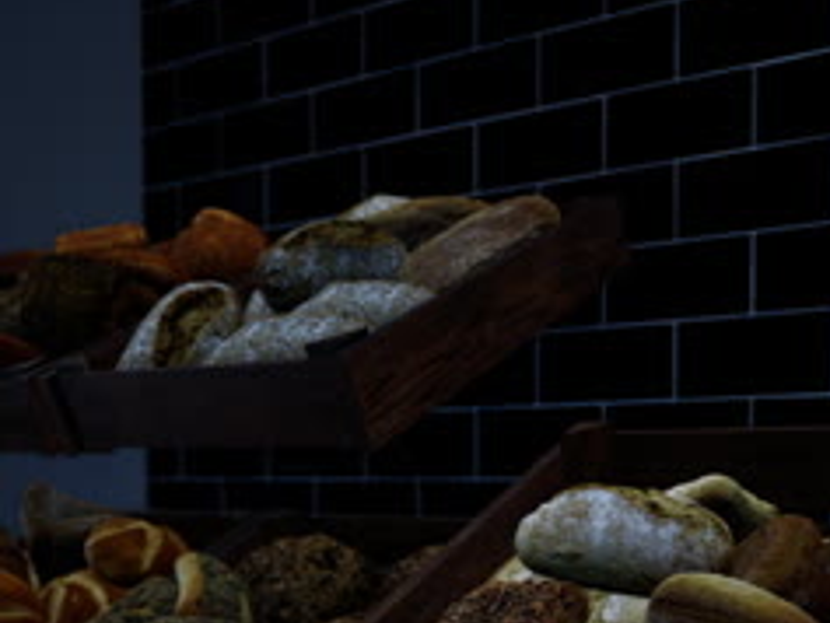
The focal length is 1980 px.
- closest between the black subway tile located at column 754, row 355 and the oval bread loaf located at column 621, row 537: oval bread loaf
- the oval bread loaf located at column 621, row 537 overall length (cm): 17
